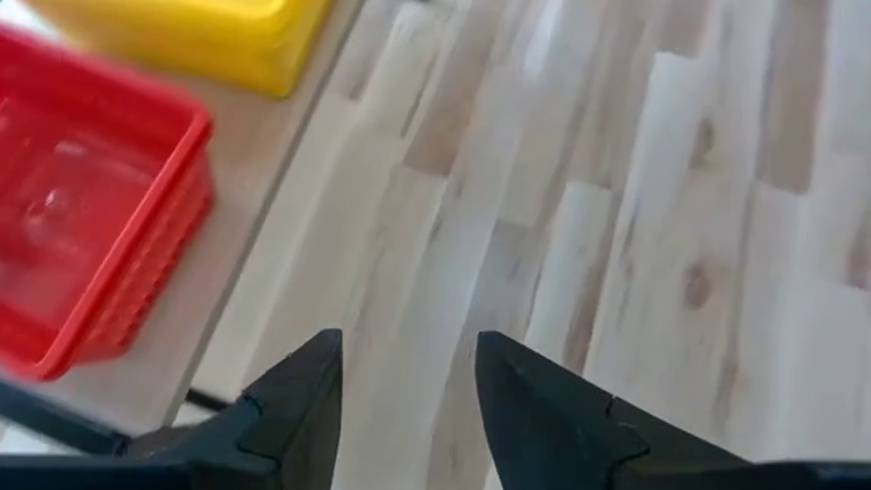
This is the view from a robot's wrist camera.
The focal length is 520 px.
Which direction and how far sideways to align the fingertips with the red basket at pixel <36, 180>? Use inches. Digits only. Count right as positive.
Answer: -7.0
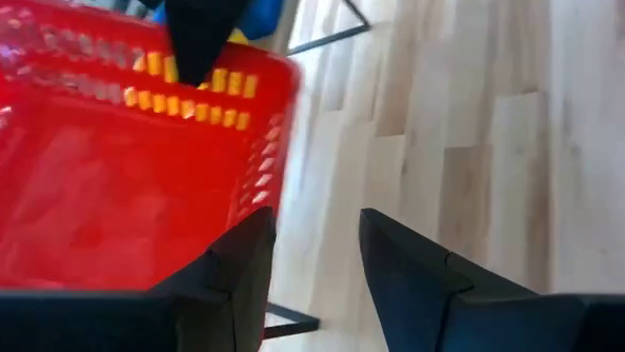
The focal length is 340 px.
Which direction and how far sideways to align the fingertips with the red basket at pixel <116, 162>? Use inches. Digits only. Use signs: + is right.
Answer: -4.8
